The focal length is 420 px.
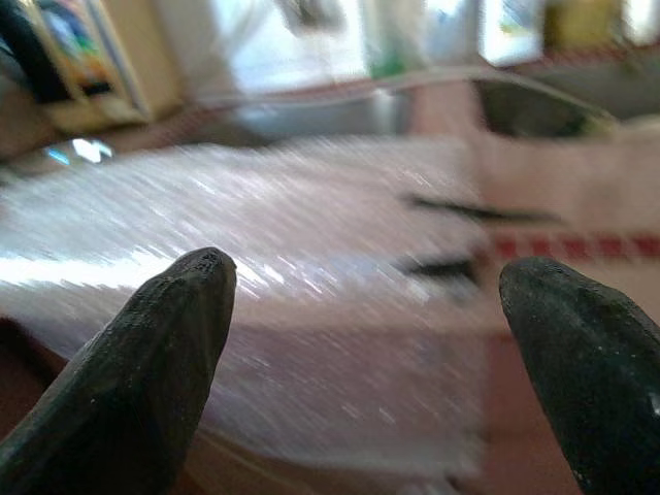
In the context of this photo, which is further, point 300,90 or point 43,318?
point 300,90

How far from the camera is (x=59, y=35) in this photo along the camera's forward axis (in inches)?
26.97

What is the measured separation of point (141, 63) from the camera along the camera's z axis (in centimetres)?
72.9

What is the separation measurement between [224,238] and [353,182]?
0.375 ft

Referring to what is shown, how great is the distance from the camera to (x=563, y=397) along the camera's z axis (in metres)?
0.076

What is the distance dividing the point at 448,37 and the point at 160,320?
2.339 feet

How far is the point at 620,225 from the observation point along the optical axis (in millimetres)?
268

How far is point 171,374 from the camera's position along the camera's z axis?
67mm

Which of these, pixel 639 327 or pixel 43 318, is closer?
pixel 639 327

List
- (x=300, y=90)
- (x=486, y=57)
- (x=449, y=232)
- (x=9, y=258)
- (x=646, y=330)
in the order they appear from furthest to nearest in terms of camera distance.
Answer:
(x=300, y=90), (x=486, y=57), (x=9, y=258), (x=449, y=232), (x=646, y=330)

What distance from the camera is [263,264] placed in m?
0.300

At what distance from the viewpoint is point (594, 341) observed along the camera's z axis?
0.220 ft

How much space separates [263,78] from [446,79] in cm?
37.7

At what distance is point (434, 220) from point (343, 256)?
0.071 metres

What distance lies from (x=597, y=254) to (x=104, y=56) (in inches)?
30.46

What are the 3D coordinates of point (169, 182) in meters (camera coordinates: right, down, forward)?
(-0.162, -0.058, 0.411)

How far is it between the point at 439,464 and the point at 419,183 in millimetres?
302

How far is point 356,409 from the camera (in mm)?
390

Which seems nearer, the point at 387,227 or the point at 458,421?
the point at 387,227

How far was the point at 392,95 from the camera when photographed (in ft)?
2.245

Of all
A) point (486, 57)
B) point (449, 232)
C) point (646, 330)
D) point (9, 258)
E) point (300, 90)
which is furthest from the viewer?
point (300, 90)

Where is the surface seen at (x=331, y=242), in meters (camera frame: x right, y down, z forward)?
(0.000, 0.002, 0.289)

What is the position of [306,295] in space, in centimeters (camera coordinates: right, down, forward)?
(-1.7, 3.9, 29.0)
